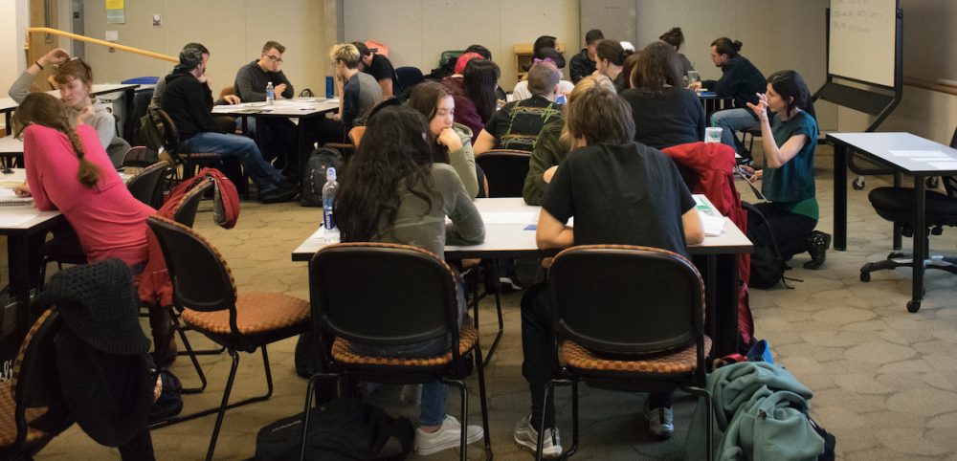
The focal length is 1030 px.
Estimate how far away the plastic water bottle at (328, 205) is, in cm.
350.6
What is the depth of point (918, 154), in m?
5.234
